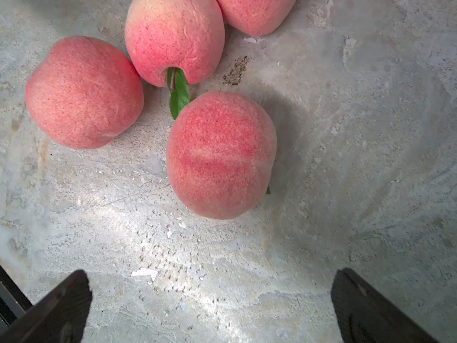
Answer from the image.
Operator: Is the peach located at (83,88)'s width under 5 centimetres? True or false?
Robot: False.
